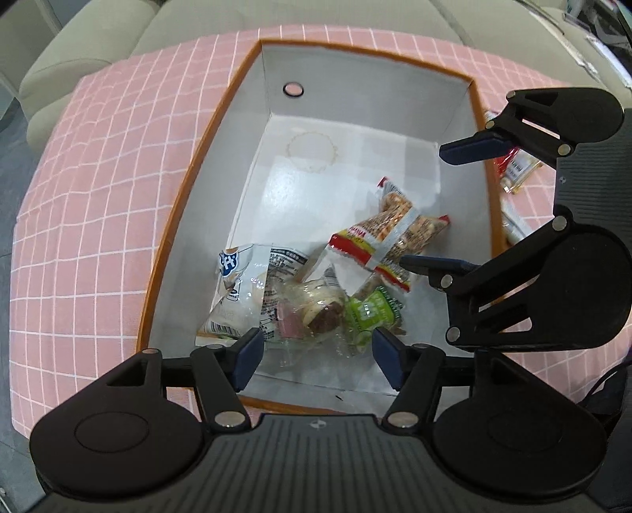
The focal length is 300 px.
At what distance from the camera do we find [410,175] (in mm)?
297

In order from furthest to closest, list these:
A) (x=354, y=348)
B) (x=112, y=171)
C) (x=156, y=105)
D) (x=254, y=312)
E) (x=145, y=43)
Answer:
(x=145, y=43) → (x=156, y=105) → (x=112, y=171) → (x=354, y=348) → (x=254, y=312)

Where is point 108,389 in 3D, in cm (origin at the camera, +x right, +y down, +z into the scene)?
(-5.7, 3.4, 6.0)

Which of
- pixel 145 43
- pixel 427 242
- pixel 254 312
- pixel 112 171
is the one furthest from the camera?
pixel 145 43

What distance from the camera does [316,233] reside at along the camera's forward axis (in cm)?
27.7

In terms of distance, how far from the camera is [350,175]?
11.57 inches

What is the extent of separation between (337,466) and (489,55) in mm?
647

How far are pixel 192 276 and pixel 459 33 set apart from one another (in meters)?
0.69

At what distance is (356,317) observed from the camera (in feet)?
0.70

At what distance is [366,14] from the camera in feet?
1.33

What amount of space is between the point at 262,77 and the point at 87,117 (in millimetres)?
327

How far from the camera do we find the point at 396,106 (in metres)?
0.27

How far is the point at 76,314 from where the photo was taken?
0.790ft

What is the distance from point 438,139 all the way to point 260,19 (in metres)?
0.40

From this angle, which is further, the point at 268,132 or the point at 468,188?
the point at 268,132

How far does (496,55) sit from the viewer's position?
1.337 ft

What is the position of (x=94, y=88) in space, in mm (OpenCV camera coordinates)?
(-398, -316, 342)

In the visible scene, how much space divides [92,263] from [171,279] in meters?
0.18

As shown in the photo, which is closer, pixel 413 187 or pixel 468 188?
pixel 468 188

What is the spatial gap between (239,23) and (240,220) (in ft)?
1.38

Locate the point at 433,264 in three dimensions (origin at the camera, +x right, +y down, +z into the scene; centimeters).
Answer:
(6.0, 0.0, 14.3)

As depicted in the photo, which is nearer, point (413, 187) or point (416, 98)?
point (416, 98)

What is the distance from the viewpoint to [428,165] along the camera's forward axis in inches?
11.85
